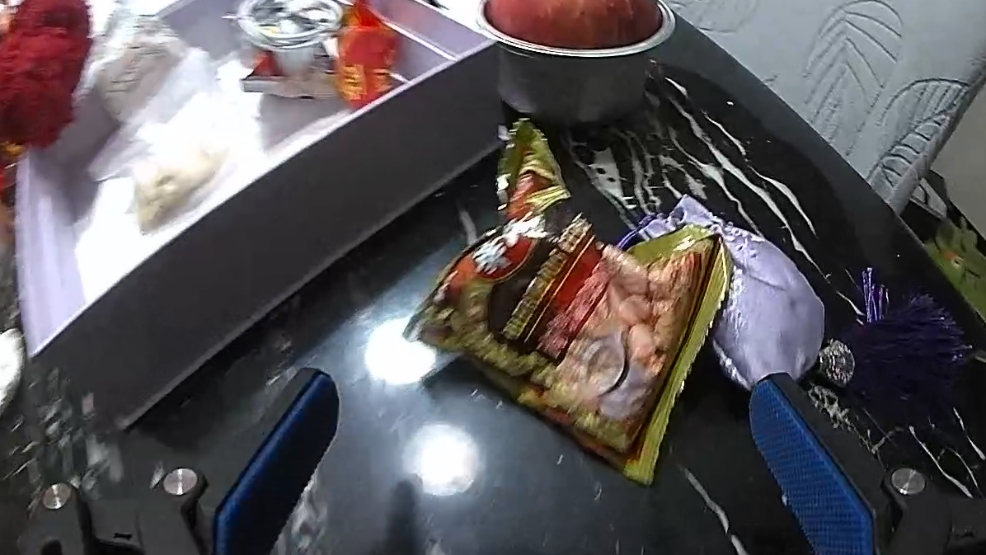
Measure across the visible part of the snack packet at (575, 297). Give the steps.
Real span ≈ 7.4 cm
Edge pixels: (479, 239), (690, 366)
Span in pixels = √((690 - 479)² + (366 - 239)²) = 246 px
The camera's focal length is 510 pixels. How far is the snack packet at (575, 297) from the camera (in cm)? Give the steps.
Depth = focal length × real span / span in pixels = 510 × 7.4 / 246 = 15.3 cm
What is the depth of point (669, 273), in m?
0.143
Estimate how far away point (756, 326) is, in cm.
15.0
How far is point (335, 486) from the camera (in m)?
0.142
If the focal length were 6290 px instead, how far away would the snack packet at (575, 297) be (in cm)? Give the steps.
Depth = focal length × real span / span in pixels = 6290 × 7.4 / 246 = 189.2 cm
